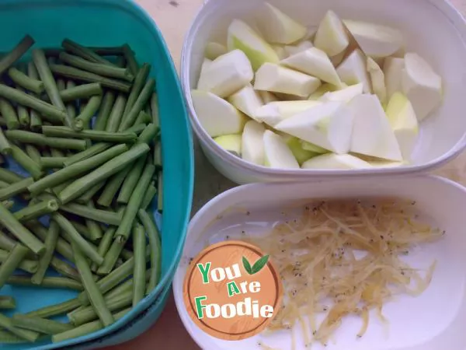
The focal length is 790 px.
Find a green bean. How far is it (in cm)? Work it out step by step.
Pixel: (76, 169)
Opposite edges: (29, 190), (126, 146)
Apparent size = √((126 − 29)² + (190 − 146)²) = 107 px
Real size ≈ 5.8 cm
Distance = focal length × real size ÷ apparent size = 790 × 5.8 ÷ 107 = 42.8 cm
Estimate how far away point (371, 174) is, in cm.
43.4
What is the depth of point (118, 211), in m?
0.43
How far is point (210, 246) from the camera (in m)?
0.45
